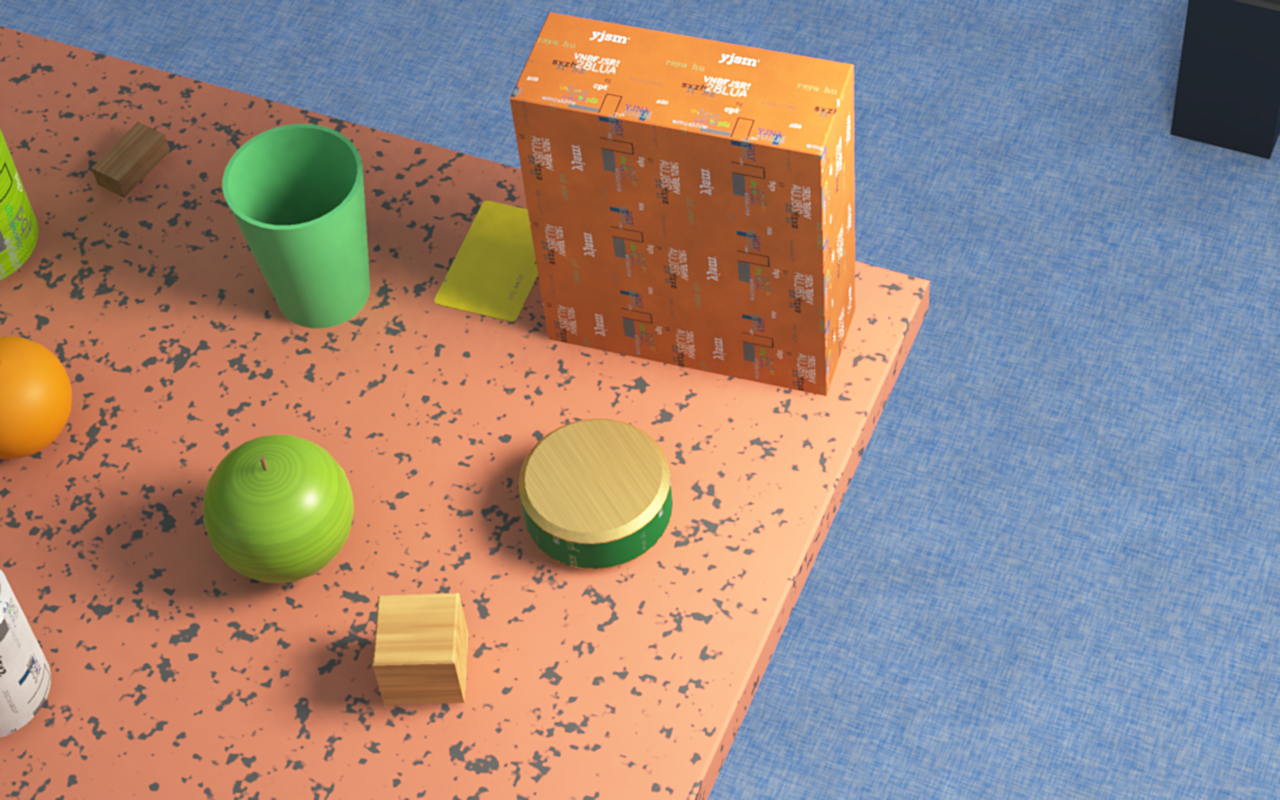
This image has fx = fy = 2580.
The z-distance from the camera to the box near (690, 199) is 1.40 m.
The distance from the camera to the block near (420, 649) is 1.37 m.
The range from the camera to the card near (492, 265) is 1.58 m.
